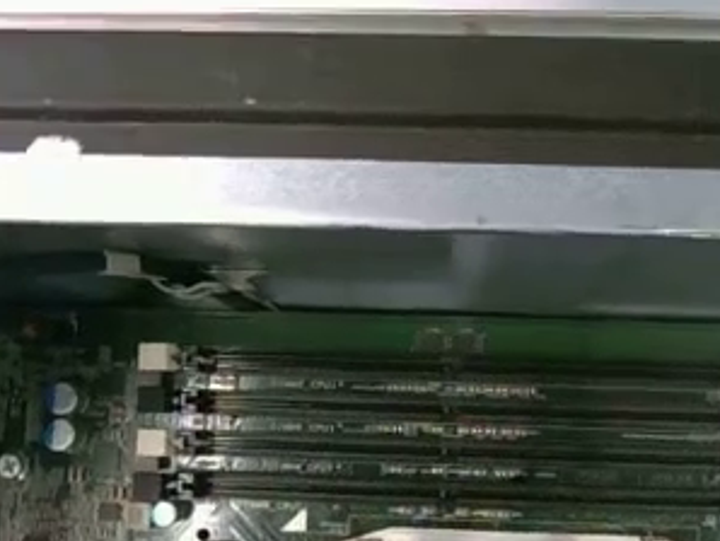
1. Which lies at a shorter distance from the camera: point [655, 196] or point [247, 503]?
It's point [655, 196].
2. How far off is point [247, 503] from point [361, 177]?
Estimated: 16.0 centimeters.
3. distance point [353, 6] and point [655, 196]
Somewhere around 20.5 centimeters.
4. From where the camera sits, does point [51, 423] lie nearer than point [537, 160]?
no
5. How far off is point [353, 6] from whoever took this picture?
It's 28.1 centimeters away.
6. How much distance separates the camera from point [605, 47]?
The depth is 9.1 centimeters.
